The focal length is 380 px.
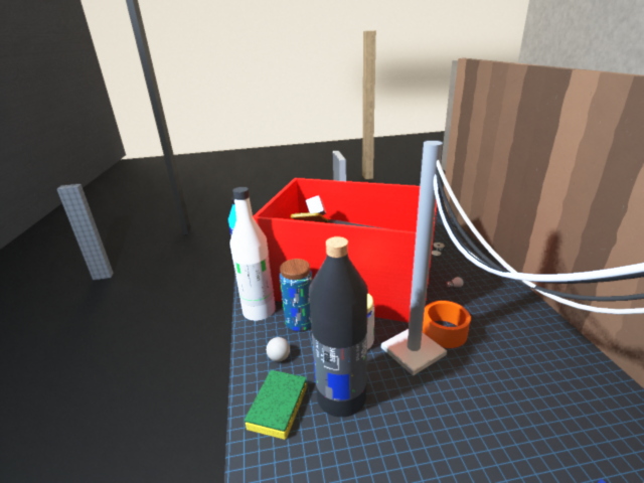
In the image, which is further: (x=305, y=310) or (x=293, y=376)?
(x=305, y=310)

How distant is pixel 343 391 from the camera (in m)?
0.611

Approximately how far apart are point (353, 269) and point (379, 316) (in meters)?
0.349

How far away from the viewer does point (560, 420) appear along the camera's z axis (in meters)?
0.619

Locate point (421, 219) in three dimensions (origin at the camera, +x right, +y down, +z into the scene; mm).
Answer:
(159, -35, 614)

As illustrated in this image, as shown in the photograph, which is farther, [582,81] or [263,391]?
[582,81]

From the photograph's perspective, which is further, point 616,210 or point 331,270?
point 616,210

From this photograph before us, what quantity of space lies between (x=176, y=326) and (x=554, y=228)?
6.044ft

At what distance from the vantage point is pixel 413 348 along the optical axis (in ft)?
2.435

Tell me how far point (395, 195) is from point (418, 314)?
14.74 inches

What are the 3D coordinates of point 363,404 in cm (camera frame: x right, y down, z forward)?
(7.2, 27.9, 65.6)

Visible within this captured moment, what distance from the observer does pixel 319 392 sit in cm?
64.2

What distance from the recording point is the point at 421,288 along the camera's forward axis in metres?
0.673

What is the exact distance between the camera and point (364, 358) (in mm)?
607

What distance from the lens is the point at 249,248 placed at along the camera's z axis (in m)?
0.781

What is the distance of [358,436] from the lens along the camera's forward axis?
0.610 metres

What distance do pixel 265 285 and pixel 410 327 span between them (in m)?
0.320
